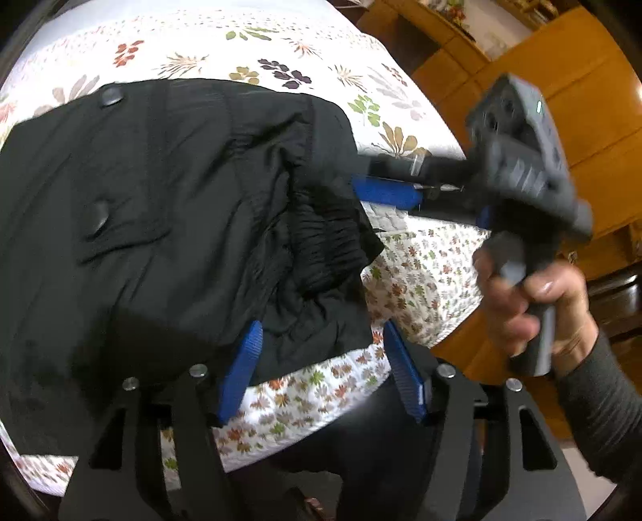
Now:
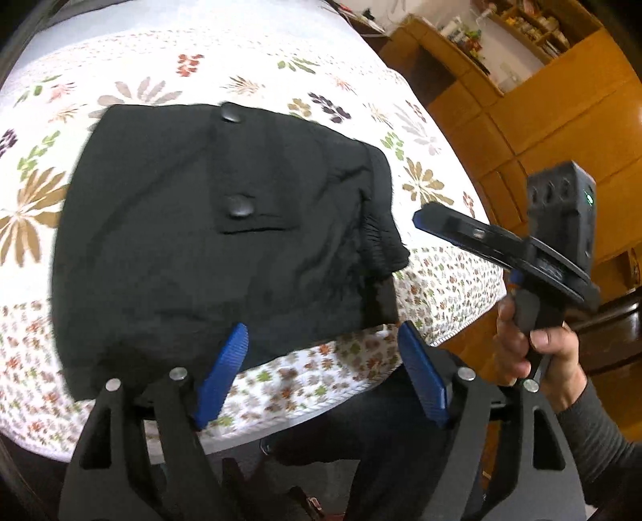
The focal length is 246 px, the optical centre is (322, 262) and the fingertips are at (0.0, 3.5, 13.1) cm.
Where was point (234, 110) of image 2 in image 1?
[120, 90]
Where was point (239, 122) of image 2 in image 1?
[117, 103]
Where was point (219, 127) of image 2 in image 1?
[93, 117]
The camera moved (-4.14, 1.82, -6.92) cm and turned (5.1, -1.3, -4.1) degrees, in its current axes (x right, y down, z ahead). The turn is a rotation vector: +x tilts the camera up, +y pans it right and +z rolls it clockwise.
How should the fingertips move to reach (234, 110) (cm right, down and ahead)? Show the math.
In image 1: (120, 90)
Lens distortion: too large to triangulate
Depth by eye ≈ 16.9 cm
Right of the camera ≈ -7.4 cm
Down from the camera ≈ -12.8 cm
Offset = (right, down, depth) - fingertips = (-7.4, -12.8, 16.9) - (0.0, 3.5, 13.1) = (-7.4, -16.3, 3.8) cm
Between the fingers? no
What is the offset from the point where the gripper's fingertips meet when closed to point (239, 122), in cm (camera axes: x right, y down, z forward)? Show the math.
In image 1: (117, 103)
Lens distortion: too large to triangulate
Depth by eye ≈ 17.2 cm
Right of the camera ≈ -6.9 cm
Down from the camera ≈ -11.7 cm
Offset = (right, down, depth) - fingertips = (-6.9, -11.7, 17.2) - (0.0, 3.5, 13.1) = (-6.9, -15.2, 4.1) cm
Between the fingers? no
